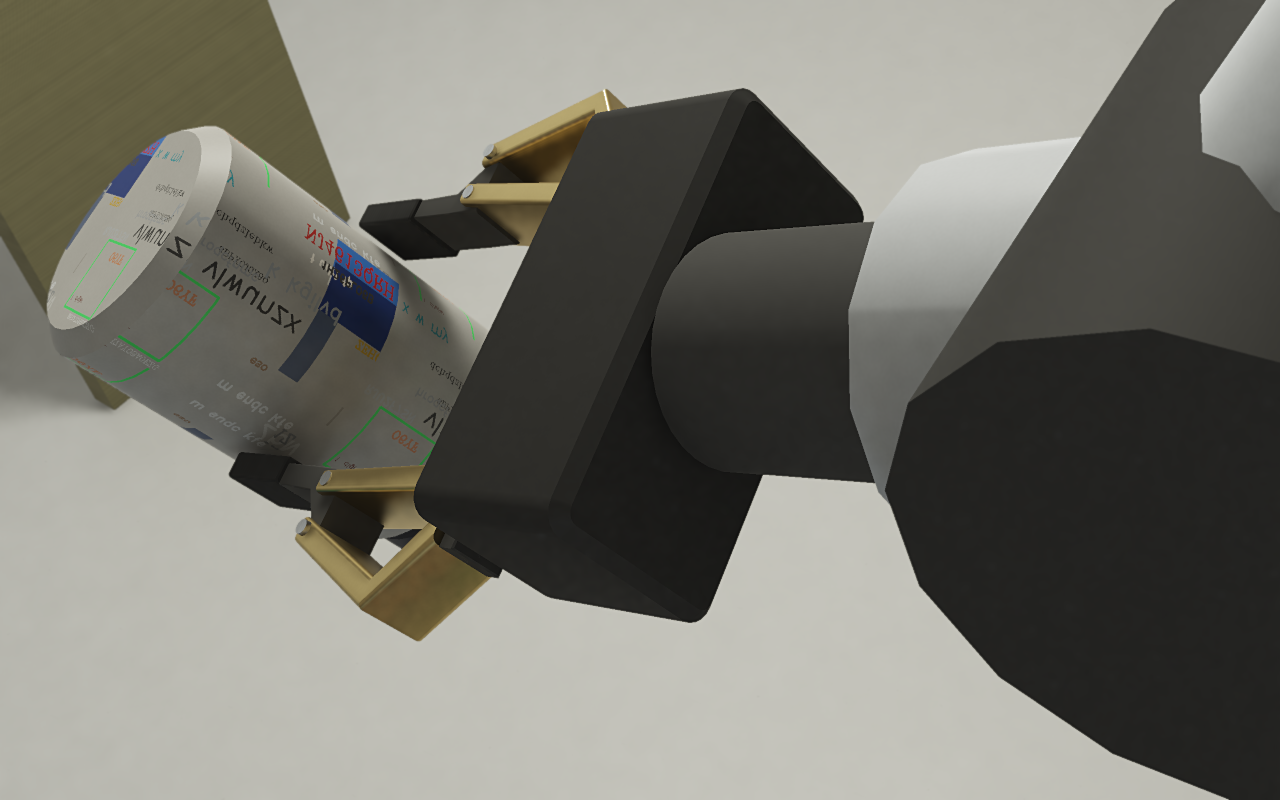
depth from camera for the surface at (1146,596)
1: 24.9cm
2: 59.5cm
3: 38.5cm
1: 24.9cm
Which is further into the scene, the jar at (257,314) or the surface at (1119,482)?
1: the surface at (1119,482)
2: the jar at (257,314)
2: the jar at (257,314)
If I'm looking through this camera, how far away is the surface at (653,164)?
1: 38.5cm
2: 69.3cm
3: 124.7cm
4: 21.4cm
1: 38.5cm
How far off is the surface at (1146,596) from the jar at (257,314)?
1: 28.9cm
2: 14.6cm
1: 28.9cm
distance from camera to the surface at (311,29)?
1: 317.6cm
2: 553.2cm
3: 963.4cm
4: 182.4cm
1: 317.6cm
